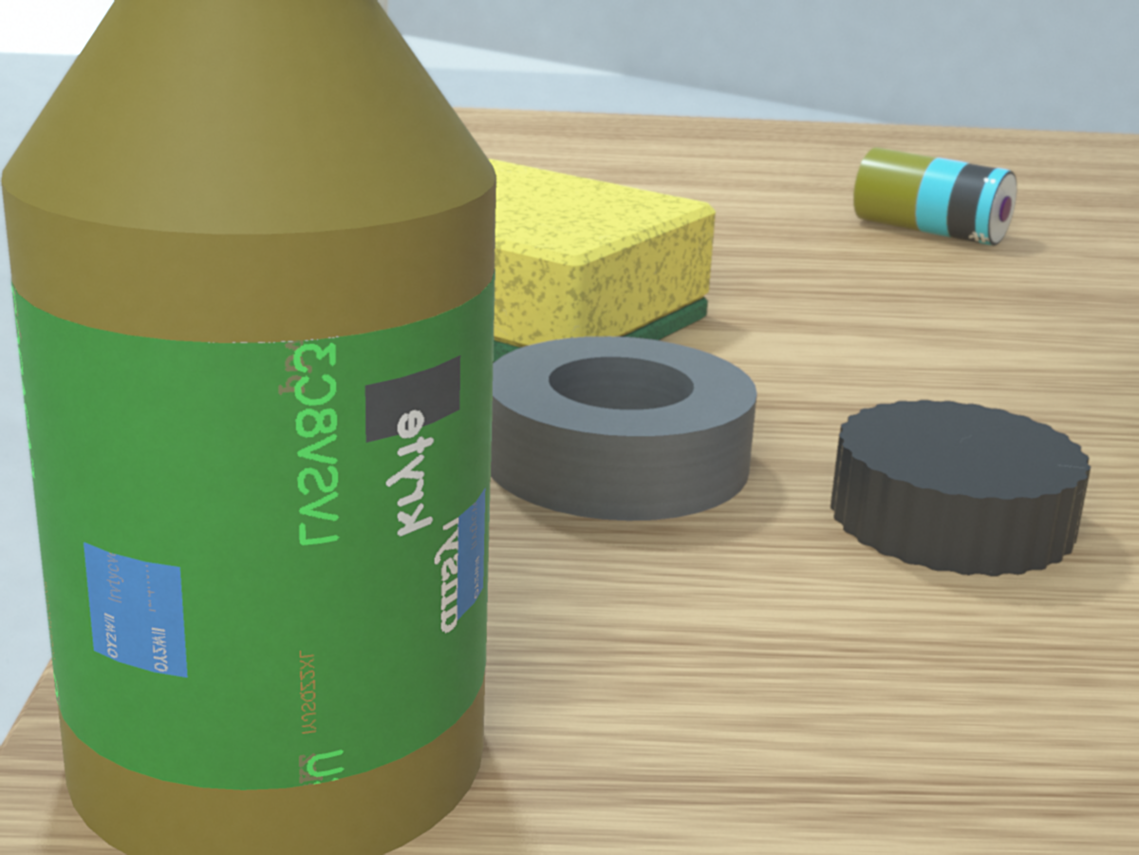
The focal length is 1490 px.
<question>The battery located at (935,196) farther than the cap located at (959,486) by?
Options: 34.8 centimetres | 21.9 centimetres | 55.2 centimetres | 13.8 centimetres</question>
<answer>21.9 centimetres</answer>
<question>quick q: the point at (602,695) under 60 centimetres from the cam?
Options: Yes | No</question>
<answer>Yes</answer>
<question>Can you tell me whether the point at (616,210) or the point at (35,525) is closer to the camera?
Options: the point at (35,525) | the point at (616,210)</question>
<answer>the point at (616,210)</answer>
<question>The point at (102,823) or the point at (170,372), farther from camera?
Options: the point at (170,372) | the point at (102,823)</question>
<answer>the point at (102,823)</answer>
